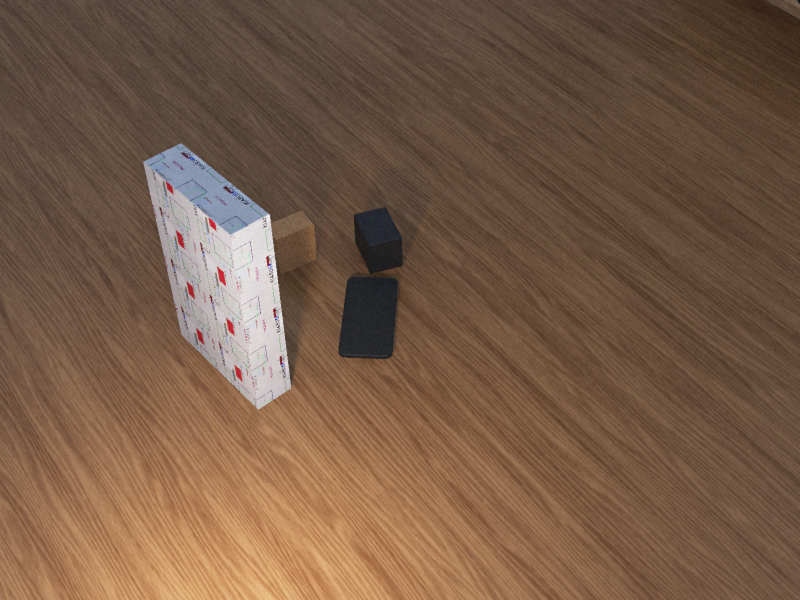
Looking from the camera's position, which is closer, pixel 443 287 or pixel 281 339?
pixel 281 339

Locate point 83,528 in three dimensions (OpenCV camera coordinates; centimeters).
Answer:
(-39.2, 28.3, 136.2)

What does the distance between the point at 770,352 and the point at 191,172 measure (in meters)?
0.840

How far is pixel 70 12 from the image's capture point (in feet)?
7.287

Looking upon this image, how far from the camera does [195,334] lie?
60.64 inches

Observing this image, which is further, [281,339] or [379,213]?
[379,213]

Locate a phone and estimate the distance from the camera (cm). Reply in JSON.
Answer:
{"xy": [368, 318], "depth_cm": 160.0}

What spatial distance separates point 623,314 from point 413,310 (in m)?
0.308

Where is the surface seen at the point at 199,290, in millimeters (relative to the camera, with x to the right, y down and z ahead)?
(-262, -12, 1438)

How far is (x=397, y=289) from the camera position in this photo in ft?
5.392

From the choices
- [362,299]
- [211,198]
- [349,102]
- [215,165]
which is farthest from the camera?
[349,102]

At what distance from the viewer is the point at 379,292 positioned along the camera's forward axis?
1637 millimetres

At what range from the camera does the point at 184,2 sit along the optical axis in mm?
2244

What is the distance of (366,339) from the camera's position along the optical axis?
157.0 centimetres

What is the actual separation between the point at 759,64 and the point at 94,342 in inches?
51.80

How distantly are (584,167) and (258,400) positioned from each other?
721 mm

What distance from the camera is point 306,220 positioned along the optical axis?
1.655m

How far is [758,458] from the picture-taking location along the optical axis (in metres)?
1.427
